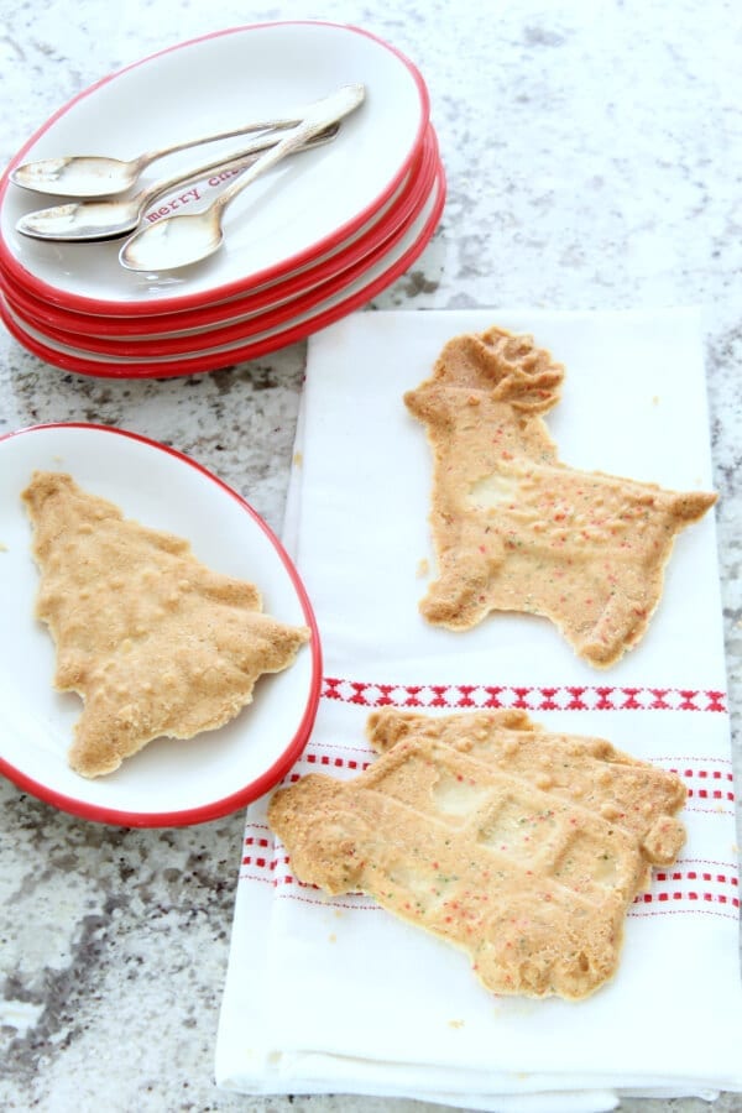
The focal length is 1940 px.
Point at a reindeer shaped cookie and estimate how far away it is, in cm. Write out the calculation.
Pixel: (536, 506)
Edges: (439, 358), (630, 647)
Size in the image = √((630 − 439)² + (647 − 358)²) = 346 px
Real size ≈ 13.1 cm
Depth = focal length × real size ÷ size in the image = 1940 × 13.1 ÷ 346 = 73.5 cm
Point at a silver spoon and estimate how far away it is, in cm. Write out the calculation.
Pixel: (135, 205)
Edges: (26, 235), (338, 126)
Size in the image = √((338 − 26)² + (235 − 126)²) = 330 px
Real size ≈ 13.1 cm
Depth = focal length × real size ÷ size in the image = 1940 × 13.1 ÷ 330 = 77.0 cm
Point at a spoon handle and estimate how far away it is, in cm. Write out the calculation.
Pixel: (209, 166)
Edges: (132, 198), (335, 129)
Size in the image = √((335 − 132)² + (198 − 129)²) = 214 px
Real size ≈ 8.8 cm
Depth = focal length × real size ÷ size in the image = 1940 × 8.8 ÷ 214 = 79.8 cm
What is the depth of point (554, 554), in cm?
72.6
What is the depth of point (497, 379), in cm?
76.7
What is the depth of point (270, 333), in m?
0.774
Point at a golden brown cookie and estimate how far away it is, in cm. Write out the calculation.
Pixel: (491, 842)
Edges: (272, 798), (665, 865)
Size in the image = √((665 − 272)² + (865 − 798)²) = 399 px
Real size ≈ 13.8 cm
Depth = focal length × real size ÷ size in the image = 1940 × 13.8 ÷ 399 = 67.1 cm
